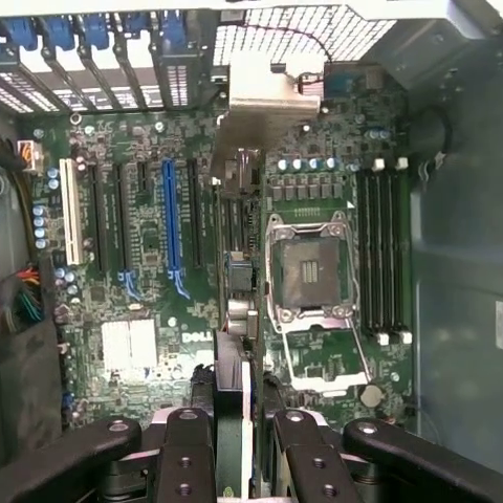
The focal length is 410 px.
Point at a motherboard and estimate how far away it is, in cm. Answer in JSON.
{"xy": [165, 261], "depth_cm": 35.1}
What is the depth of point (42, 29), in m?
0.228
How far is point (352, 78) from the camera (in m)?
0.340
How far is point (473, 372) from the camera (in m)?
0.284
